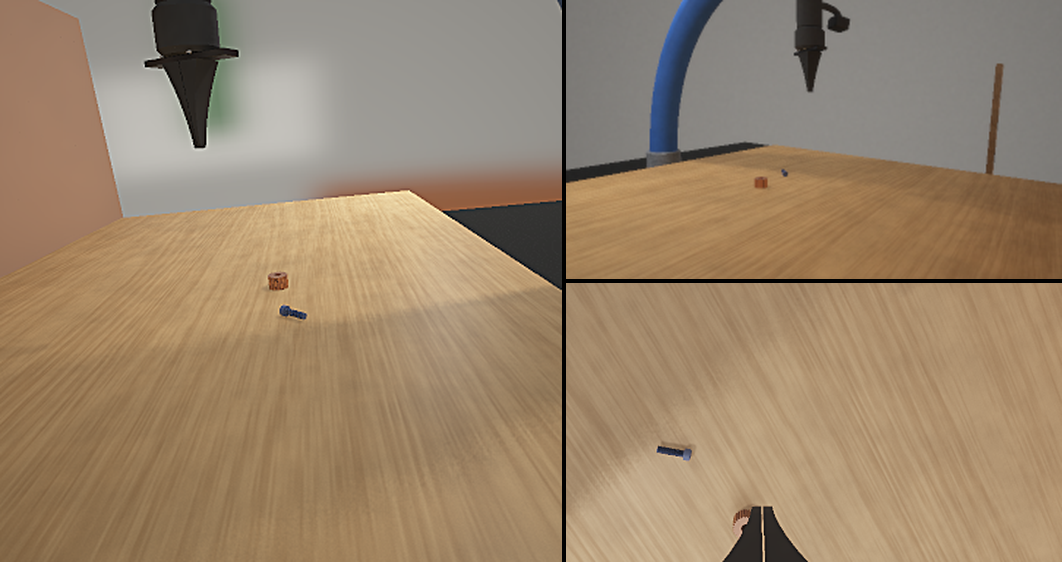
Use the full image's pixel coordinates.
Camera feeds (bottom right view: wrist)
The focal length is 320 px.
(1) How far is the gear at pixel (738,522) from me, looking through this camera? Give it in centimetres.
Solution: Around 32.0 centimeters
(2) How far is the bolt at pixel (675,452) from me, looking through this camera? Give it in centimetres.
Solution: Around 30.0 centimeters
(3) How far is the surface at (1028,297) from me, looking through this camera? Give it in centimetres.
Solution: Around 36.5 centimeters
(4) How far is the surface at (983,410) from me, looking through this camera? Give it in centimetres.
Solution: Around 37.8 centimeters
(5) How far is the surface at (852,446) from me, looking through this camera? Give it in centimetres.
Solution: Around 35.2 centimeters
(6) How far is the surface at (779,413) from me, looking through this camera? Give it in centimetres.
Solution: Around 32.7 centimeters
